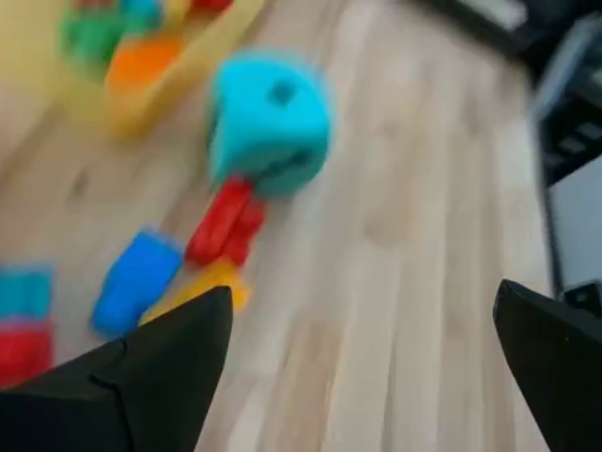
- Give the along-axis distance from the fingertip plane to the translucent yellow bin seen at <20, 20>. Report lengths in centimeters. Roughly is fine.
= 26
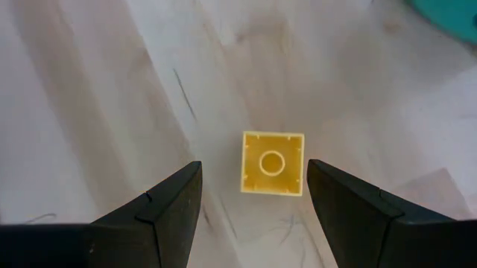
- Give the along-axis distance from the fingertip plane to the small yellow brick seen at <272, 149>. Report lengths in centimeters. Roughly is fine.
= 2
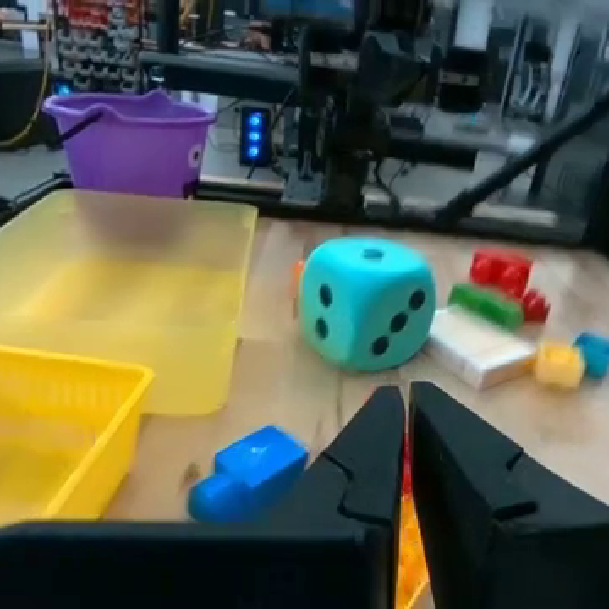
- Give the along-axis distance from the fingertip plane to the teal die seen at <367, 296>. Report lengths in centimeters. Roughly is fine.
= 26
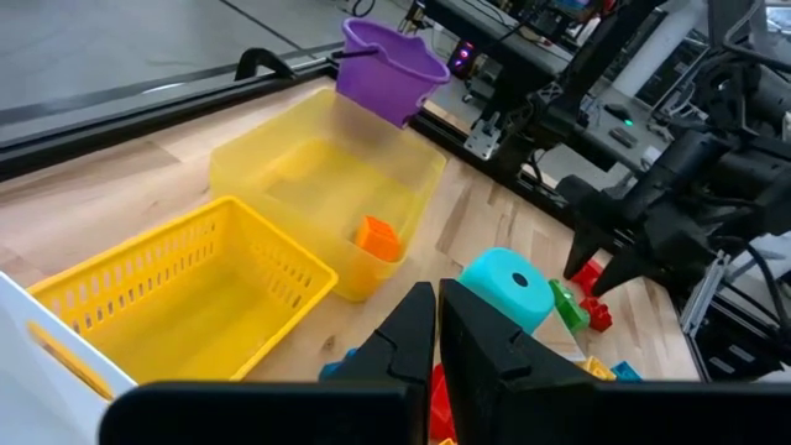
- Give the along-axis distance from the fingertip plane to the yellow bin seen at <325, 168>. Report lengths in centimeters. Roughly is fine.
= 41
